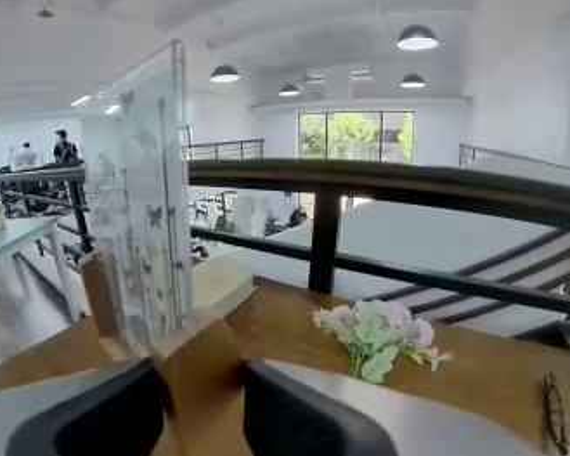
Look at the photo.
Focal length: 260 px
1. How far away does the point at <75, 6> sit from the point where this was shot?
about 2.47 meters
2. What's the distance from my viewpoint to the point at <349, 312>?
about 0.46 meters
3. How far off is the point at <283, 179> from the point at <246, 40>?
about 5.60 meters
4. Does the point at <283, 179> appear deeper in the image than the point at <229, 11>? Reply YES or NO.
NO
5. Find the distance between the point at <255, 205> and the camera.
about 8.20 meters
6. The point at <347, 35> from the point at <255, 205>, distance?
about 5.21 meters
